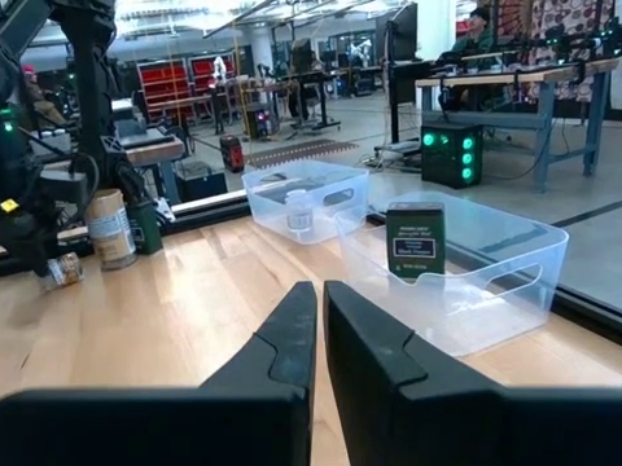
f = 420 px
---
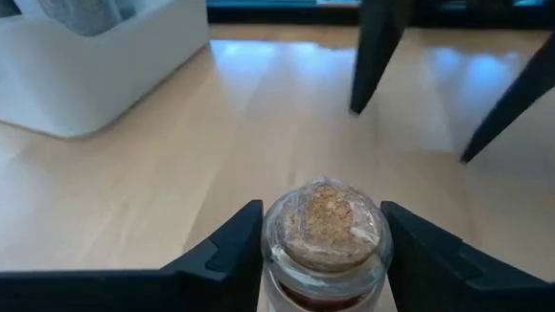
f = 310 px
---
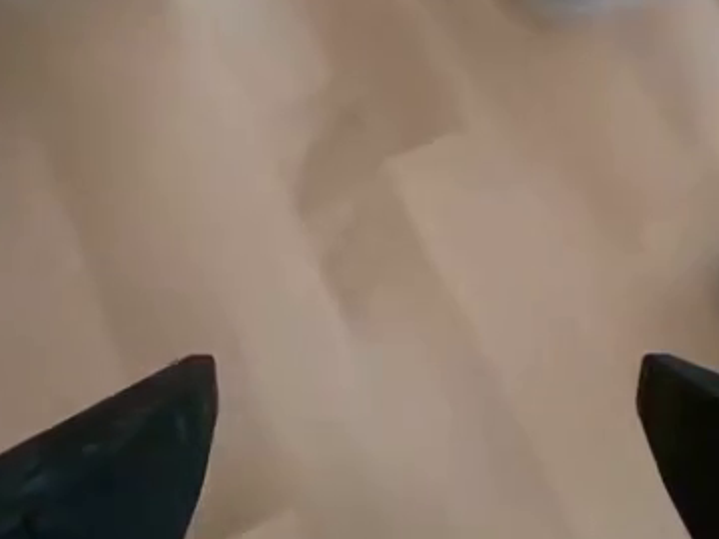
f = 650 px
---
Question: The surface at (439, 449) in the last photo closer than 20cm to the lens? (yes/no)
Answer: no

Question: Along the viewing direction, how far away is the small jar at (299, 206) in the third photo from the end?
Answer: ~59.7cm

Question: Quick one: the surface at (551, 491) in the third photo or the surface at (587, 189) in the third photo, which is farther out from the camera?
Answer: the surface at (587, 189) in the third photo

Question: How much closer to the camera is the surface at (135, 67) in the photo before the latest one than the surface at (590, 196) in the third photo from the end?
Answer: 264.9cm

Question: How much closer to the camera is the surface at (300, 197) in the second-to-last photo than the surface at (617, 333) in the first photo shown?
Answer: 26.6cm

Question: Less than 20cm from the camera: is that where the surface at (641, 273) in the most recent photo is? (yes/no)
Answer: no

